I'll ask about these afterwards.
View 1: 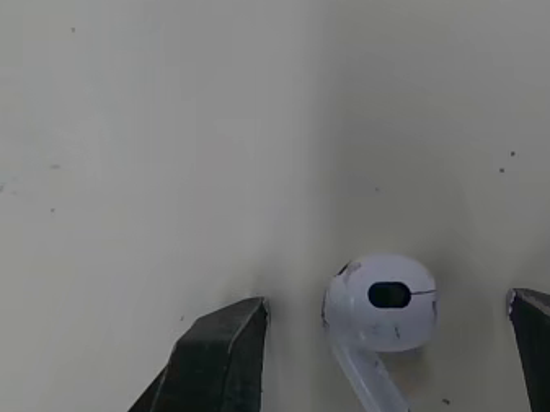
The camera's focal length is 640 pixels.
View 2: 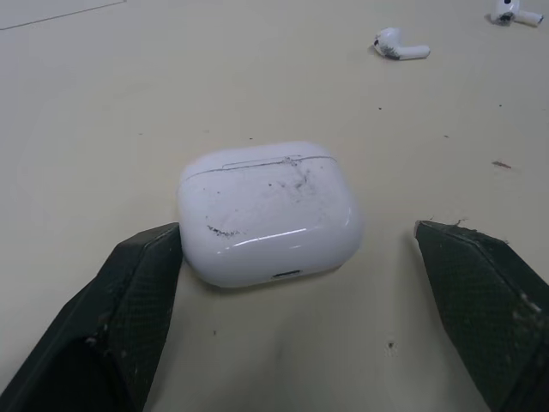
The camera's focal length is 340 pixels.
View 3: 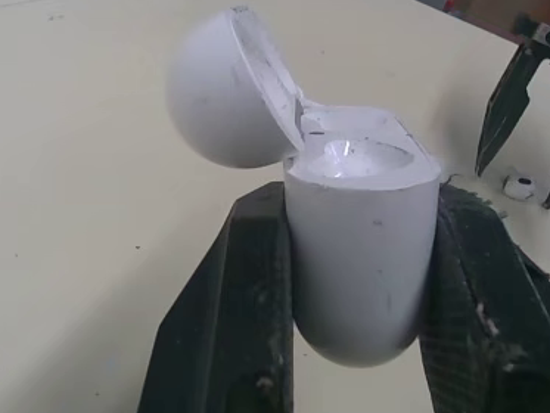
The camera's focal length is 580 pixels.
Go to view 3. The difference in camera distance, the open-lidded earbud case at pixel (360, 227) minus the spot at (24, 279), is -0.102 metres.
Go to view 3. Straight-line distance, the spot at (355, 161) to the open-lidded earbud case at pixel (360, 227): 0.010 metres.
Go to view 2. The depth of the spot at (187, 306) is 0.094 metres.
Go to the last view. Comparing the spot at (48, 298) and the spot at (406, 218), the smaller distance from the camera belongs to the spot at (406, 218).
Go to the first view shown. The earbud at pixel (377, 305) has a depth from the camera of 0.098 metres.
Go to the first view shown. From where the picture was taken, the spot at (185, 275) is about 0.106 metres away.
